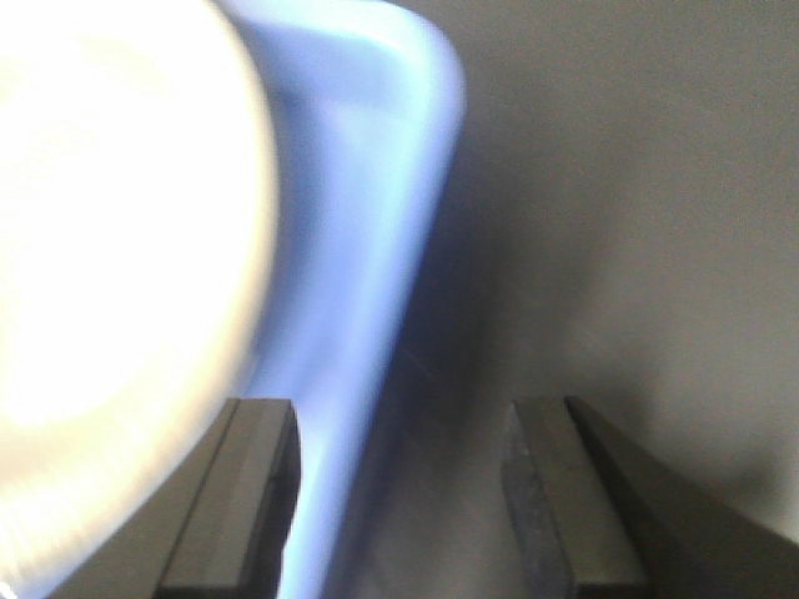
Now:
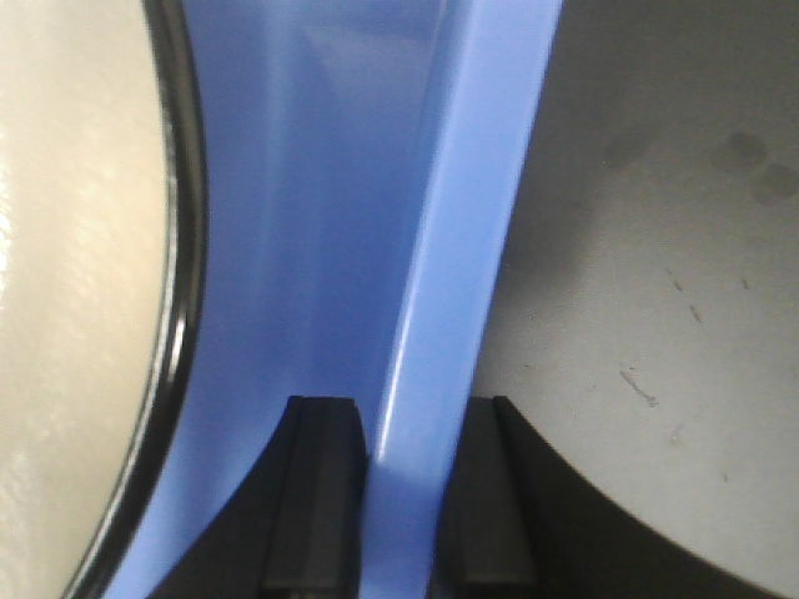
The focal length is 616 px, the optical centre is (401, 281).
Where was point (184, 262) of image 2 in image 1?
moved
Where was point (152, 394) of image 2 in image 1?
moved
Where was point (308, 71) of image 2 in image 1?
out of view
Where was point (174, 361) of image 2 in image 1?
moved
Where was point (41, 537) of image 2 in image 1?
out of view
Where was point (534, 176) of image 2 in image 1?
[724, 263]
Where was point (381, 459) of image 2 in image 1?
moved
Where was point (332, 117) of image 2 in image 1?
out of view
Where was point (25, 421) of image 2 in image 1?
out of view
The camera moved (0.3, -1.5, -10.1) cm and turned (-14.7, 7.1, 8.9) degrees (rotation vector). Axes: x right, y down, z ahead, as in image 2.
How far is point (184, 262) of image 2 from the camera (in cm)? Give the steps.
In image 1: it moved, so can't triangulate
Estimated depth ~ 8.0 cm
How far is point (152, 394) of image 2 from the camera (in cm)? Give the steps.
In image 1: it moved, so can't triangulate
Estimated depth ~ 8.4 cm
